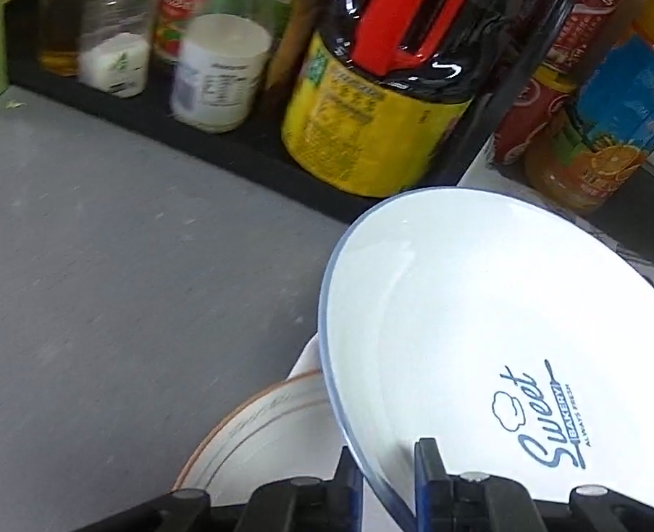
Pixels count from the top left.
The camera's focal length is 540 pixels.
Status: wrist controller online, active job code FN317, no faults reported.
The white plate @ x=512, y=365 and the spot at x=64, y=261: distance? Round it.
roughly 23 cm
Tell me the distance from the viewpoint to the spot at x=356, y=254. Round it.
roughly 19 cm
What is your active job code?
FN317
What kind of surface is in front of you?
A plain grey countertop
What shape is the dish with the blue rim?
Round
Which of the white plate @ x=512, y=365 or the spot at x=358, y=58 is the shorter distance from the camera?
the white plate @ x=512, y=365
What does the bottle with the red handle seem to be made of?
Plastic
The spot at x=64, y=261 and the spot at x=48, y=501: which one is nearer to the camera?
the spot at x=48, y=501
